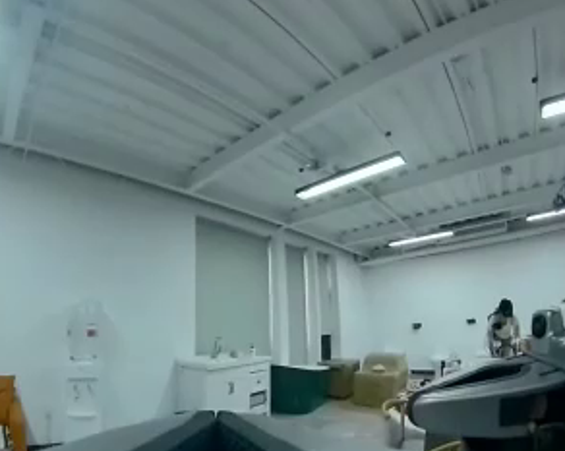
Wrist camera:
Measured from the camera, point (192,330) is 2.99 metres away.
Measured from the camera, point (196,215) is 3.49 metres away.
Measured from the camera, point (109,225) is 2.55 metres away.
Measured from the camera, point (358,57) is 1.99 metres away.
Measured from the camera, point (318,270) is 5.50 metres away.
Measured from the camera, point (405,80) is 2.22 metres away.
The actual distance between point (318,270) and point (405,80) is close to 3.83 metres.
